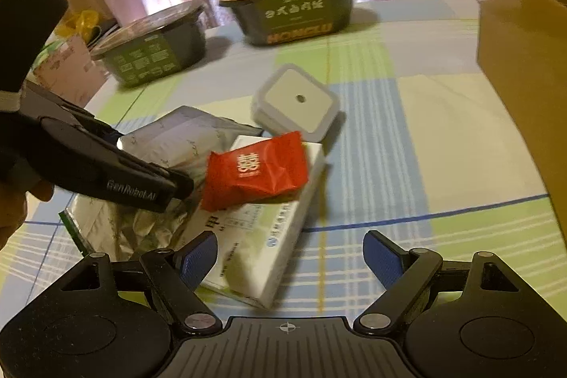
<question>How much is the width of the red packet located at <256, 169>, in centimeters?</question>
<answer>Maybe 3.8cm.</answer>
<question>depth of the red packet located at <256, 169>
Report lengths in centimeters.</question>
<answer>Roughly 18.9cm from the viewpoint.</answer>
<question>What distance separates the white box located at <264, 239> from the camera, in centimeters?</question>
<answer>Somewhere near 17.3cm.</answer>
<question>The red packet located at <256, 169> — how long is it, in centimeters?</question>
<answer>around 6.9cm</answer>
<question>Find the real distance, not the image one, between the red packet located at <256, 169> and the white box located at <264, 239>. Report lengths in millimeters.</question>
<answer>Roughly 45mm in a straight line.</answer>
